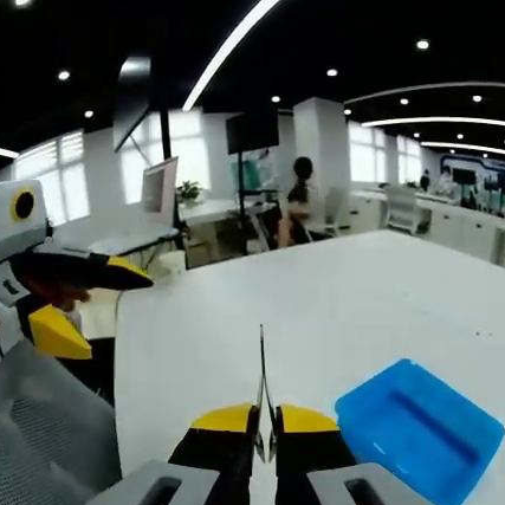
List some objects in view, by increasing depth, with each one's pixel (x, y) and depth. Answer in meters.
1. computer monitor: [159, 181], 0.766 m
2. computer monitor: [247, 131], 1.661 m
3. white cabinet: [445, 227], 2.065 m
4. white office chair: [329, 222], 2.328 m
5. white office chair: [401, 214], 2.573 m
6. green potted plant: [188, 192], 2.921 m
7. white cabinet: [368, 215], 3.101 m

